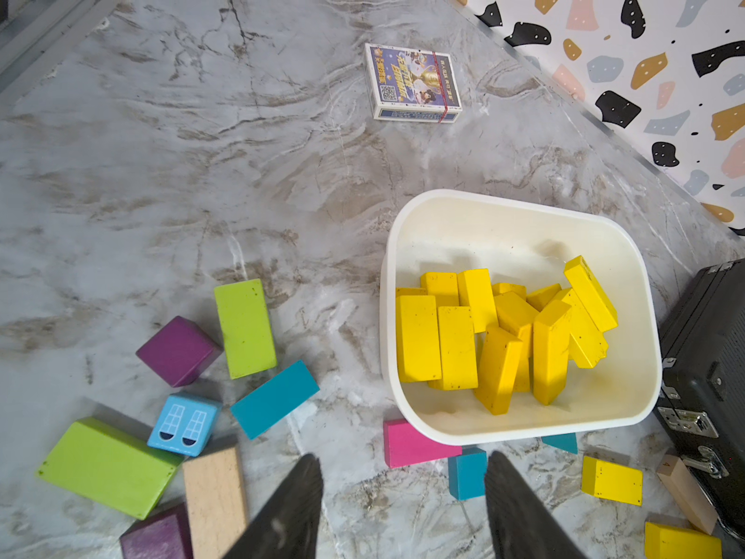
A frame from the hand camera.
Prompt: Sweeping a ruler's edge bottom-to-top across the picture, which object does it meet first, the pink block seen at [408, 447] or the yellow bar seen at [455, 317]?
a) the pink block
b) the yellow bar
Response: a)

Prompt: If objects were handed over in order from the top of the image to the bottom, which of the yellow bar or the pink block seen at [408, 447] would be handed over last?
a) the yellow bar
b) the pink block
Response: b)

